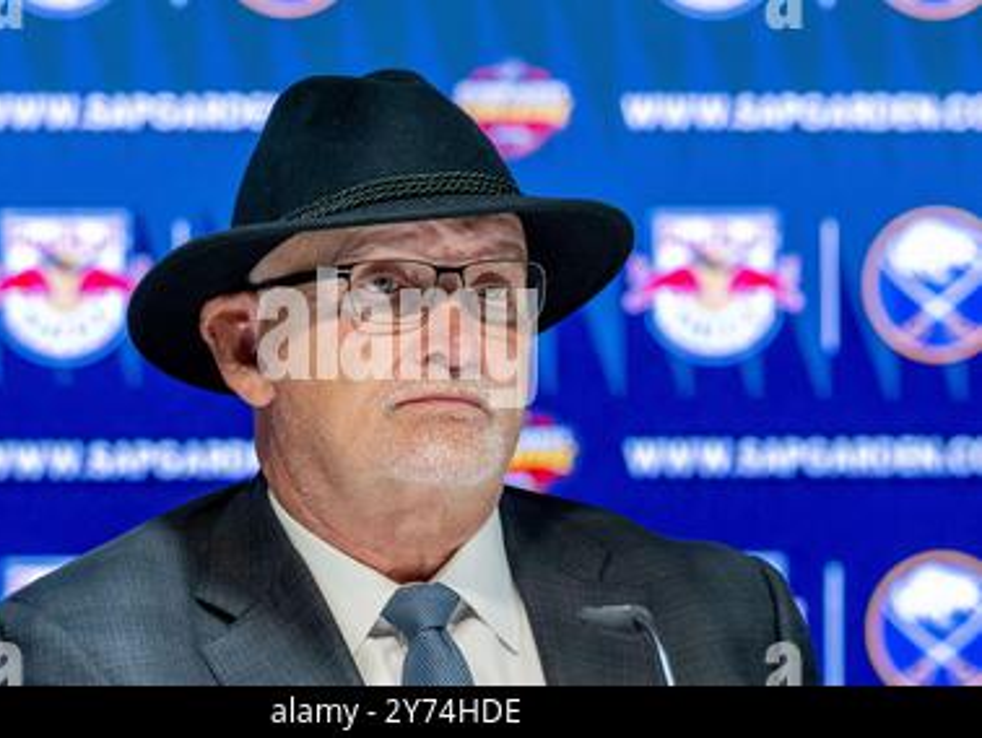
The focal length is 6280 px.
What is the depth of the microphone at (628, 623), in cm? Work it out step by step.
Edge pixels: (582, 609), (675, 685)
Physical size across the line of sight: about 6.0 cm
Size in pixels = sqrt((675 - 582)^2 + (685 - 609)^2) = 120 px
Distance from the camera = focal length * physical size / size in pixels = 6280 * 6.0 / 120 = 314.0 cm
